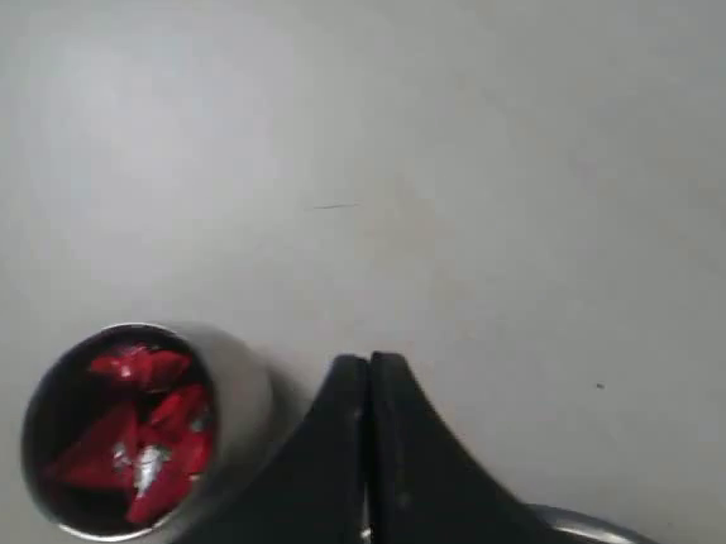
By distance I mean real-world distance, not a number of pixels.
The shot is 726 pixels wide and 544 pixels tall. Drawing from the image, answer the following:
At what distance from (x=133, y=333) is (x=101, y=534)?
6.2 cm

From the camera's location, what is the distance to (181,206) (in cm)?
30.5

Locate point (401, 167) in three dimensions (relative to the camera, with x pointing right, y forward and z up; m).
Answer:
(0.018, 0.295, 0.050)

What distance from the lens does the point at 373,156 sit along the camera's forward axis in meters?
0.297

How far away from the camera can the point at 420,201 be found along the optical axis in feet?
0.952

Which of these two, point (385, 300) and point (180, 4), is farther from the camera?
point (180, 4)

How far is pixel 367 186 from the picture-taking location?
0.295m

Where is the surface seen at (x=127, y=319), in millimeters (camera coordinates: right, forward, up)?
(-111, 298, -22)

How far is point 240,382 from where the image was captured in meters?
0.228

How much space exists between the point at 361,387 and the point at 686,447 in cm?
21.1

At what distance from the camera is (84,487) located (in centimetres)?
21.4

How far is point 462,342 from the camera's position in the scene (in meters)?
0.276

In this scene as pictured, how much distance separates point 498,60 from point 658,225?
4.24 inches

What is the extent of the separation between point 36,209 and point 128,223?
1.95 inches

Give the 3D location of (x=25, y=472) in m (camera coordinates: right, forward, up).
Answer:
(-0.109, 0.209, -0.064)

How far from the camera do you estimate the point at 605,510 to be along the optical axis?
25.8cm

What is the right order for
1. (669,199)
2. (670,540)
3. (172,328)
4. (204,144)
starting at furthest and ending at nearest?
1. (204,144)
2. (669,199)
3. (670,540)
4. (172,328)

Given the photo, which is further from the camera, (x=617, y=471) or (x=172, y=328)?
(x=617, y=471)

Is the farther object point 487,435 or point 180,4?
point 180,4

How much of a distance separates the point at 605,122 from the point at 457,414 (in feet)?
0.492

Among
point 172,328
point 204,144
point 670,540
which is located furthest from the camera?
point 204,144

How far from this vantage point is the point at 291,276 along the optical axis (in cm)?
29.1

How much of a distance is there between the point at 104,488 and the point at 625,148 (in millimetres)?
252
